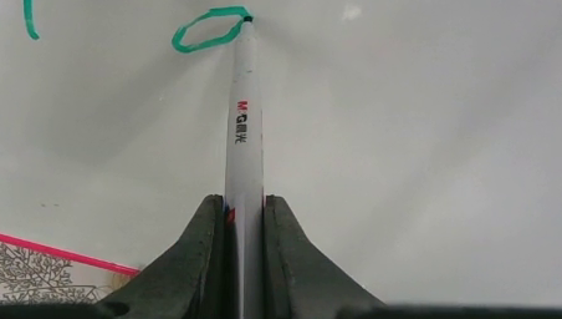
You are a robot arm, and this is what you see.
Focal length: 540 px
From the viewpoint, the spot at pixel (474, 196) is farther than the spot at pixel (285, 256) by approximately 5.6 inches.
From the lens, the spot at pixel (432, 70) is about 7.8 inches away.
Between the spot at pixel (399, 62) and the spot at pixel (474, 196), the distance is 3.2 inches.
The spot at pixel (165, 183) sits 9.6 inches from the camera.
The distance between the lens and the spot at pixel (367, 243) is 10.6 inches.
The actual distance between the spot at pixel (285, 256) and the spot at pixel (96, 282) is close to 9.3 inches.
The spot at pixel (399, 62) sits 7.7 inches from the camera.
